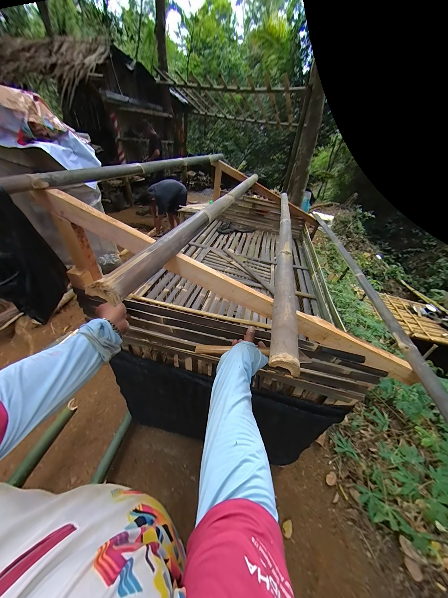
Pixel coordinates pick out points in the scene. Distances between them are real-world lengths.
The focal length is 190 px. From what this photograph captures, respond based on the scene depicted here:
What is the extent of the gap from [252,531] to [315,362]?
39.6 cm

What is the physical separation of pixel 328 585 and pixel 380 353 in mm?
1151

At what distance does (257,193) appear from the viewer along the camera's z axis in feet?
5.55

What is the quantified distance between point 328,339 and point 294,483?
108.7cm

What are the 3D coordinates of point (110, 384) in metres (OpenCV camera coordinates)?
(-0.837, 0.625, 1.392)

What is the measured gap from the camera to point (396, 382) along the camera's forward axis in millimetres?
1676

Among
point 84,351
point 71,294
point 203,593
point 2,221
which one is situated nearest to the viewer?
point 203,593

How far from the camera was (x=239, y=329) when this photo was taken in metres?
0.51

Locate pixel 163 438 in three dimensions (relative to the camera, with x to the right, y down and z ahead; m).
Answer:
(-0.370, 0.851, 1.158)

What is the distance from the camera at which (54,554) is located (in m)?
0.15

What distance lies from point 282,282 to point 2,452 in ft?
1.85

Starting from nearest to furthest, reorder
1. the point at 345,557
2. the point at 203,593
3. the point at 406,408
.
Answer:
the point at 203,593 < the point at 345,557 < the point at 406,408

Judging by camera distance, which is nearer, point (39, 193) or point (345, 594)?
point (39, 193)

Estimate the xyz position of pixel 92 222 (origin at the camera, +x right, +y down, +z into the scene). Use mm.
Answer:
(-320, -188, 462)

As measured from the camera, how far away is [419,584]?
2.851 ft

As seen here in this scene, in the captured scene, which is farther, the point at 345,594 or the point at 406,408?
the point at 406,408

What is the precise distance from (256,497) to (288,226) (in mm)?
891

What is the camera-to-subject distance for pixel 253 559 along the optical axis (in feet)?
0.56

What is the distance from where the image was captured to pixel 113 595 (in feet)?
0.41

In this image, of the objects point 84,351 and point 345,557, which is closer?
point 84,351

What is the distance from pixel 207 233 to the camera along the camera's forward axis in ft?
4.90

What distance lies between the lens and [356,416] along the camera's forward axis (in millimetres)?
1367

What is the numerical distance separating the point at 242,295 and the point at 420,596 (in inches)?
64.00
